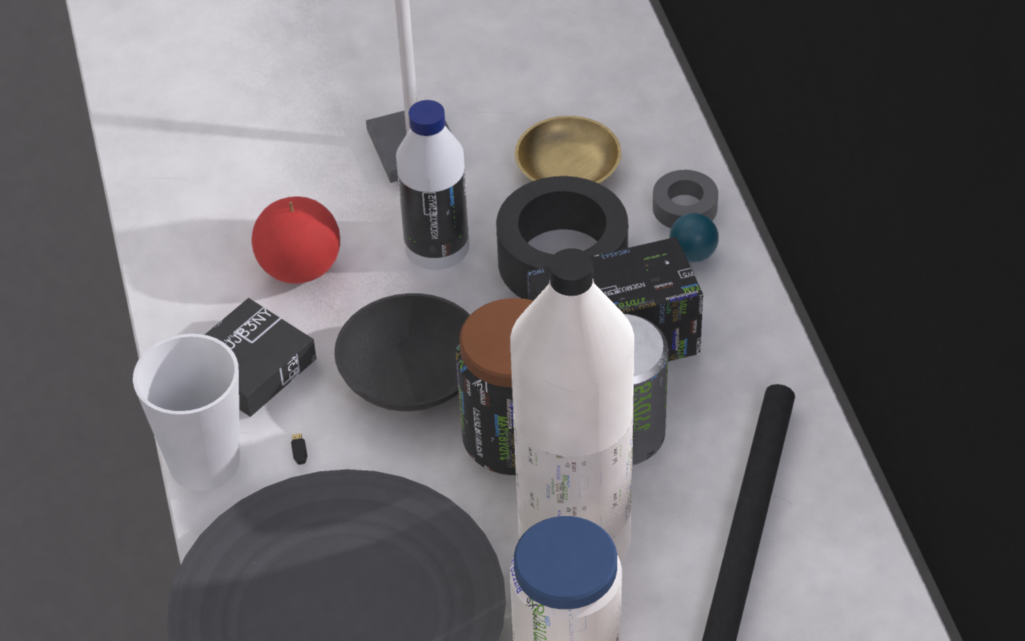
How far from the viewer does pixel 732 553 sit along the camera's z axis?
1731 millimetres

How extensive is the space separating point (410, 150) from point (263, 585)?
387mm

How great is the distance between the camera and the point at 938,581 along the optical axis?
2.559m

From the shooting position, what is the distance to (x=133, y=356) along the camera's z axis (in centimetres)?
283.5

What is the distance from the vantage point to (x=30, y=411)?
2.780 metres

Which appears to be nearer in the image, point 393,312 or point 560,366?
point 560,366

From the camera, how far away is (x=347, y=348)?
1.881 meters

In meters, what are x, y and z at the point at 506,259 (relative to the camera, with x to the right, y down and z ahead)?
(-0.005, -0.052, 1.928)

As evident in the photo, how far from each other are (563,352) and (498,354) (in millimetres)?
179

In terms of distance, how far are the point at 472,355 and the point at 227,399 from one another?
0.192m

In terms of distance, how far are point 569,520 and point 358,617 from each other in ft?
0.641

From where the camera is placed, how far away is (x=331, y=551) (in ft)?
5.799

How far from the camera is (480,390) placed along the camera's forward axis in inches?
68.64

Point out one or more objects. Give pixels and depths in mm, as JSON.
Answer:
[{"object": "bottle", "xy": [432, 190], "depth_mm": 1897}, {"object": "cup", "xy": [190, 385], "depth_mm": 1811}]

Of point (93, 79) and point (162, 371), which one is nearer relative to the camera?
point (162, 371)

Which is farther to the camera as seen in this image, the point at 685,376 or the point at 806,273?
the point at 806,273

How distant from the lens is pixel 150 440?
9.004 ft

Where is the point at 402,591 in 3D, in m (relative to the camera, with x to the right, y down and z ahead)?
(-0.085, 0.209, 1.740)
